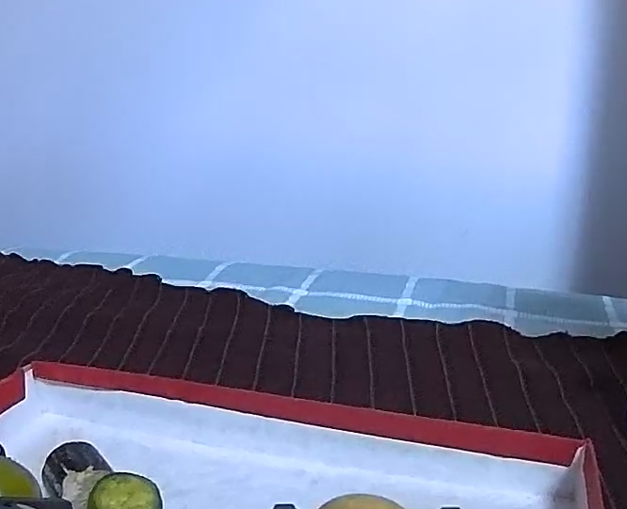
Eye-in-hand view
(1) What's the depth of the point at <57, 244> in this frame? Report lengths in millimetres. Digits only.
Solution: 1085
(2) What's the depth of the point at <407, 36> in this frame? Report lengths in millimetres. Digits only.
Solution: 806
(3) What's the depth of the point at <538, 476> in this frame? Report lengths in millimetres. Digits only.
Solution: 317
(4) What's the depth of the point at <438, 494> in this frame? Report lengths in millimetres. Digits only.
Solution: 324
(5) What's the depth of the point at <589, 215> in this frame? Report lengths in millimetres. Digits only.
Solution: 781
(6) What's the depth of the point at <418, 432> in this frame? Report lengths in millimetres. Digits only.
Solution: 332
